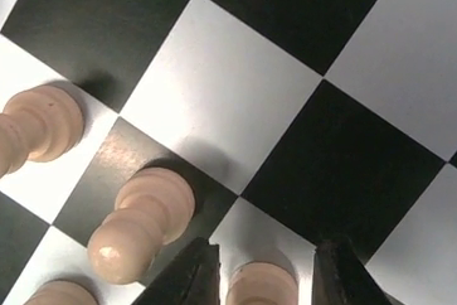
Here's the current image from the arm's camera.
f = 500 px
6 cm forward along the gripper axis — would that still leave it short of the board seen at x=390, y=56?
no
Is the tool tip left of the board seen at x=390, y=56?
yes
